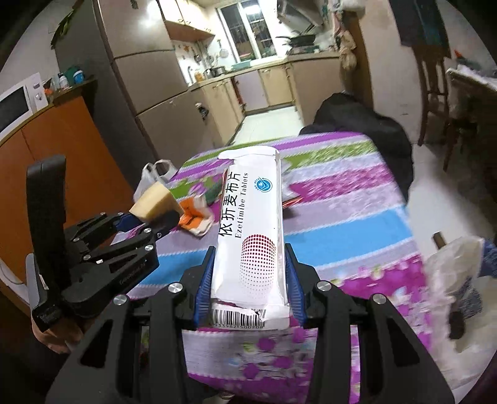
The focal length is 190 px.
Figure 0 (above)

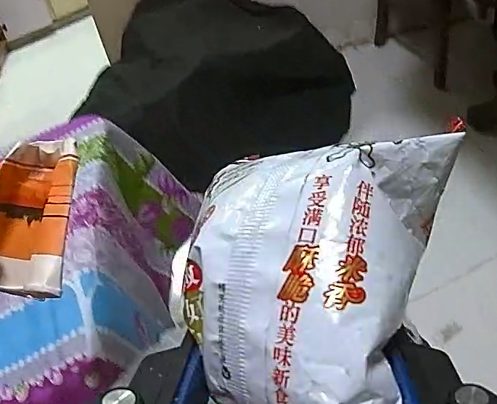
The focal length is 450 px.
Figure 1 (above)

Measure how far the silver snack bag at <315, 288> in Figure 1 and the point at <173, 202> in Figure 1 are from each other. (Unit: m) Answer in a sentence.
The distance separating the silver snack bag at <315, 288> in Figure 1 and the point at <173, 202> in Figure 1 is roughly 0.623 meters.
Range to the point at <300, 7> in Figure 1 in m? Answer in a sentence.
The point at <300, 7> in Figure 1 sits 1.549 meters from the camera.
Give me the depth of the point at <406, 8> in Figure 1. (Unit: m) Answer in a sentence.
From the lens, the point at <406, 8> in Figure 1 is about 1.645 meters away.
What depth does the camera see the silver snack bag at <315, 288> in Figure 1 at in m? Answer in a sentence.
The camera's distance to the silver snack bag at <315, 288> in Figure 1 comes out to 0.089 meters.
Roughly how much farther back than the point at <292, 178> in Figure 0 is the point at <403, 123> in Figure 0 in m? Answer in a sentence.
The extra depth of the point at <403, 123> in Figure 0 over the point at <292, 178> in Figure 0 is 0.722 meters.
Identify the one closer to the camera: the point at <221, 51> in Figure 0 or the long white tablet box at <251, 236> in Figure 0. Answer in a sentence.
Of the two, the point at <221, 51> in Figure 0 and the long white tablet box at <251, 236> in Figure 0, the one nearest the camera is the long white tablet box at <251, 236> in Figure 0.
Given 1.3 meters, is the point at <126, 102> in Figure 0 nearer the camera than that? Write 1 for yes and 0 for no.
1
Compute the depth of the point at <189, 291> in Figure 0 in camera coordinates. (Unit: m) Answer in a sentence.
The distance from the camera to the point at <189, 291> in Figure 0 is 0.078 meters.
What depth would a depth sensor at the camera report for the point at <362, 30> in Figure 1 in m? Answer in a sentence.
The camera is separated from the point at <362, 30> in Figure 1 by 1.682 meters.
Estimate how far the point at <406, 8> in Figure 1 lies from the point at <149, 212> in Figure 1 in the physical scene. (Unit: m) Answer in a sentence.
In the real scene, the point at <149, 212> in Figure 1 and the point at <406, 8> in Figure 1 are separated by 1.500 meters, point to point.
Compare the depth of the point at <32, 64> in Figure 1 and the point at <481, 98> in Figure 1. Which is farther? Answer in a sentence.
Of the point at <32, 64> in Figure 1 and the point at <481, 98> in Figure 1, the more remote from the camera is the point at <32, 64> in Figure 1.
